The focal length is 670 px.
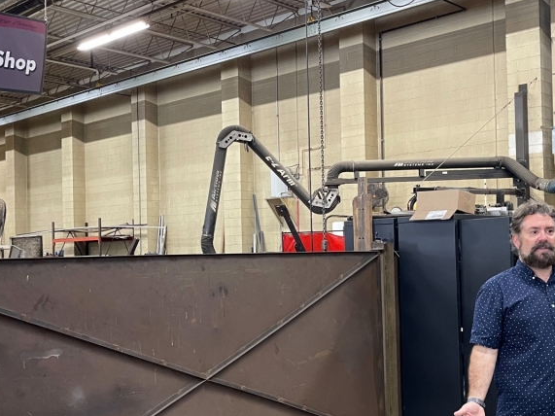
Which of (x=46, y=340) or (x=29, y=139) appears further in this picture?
(x=29, y=139)

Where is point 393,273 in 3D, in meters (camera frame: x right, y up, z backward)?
(0.68, -0.39, -3.93)

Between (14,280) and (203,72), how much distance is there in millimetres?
12371

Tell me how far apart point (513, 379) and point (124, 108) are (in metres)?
15.1

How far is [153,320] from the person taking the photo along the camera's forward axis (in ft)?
9.92

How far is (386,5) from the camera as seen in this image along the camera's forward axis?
10.6m

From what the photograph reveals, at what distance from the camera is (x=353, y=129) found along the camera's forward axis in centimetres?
1155

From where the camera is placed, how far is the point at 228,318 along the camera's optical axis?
3.26m

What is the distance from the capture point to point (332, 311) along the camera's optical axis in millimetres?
3647

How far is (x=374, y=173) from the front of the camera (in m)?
12.2

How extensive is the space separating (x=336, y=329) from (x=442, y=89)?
7927mm

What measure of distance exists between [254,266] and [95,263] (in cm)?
81

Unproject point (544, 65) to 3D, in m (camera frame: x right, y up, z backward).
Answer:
(3.78, 2.01, -9.37)

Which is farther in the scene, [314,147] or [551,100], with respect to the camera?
[314,147]

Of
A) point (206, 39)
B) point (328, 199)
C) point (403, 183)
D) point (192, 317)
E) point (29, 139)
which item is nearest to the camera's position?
point (192, 317)

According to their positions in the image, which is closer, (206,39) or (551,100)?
(551,100)

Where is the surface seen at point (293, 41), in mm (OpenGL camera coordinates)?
(287, 2914, -11991)

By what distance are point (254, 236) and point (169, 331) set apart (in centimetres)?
1034

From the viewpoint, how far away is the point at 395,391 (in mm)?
3894

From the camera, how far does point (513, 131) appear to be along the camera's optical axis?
9.49 metres

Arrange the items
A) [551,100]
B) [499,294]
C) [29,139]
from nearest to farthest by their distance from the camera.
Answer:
1. [499,294]
2. [551,100]
3. [29,139]

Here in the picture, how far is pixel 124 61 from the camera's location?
52.7 ft

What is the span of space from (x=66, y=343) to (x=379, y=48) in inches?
391
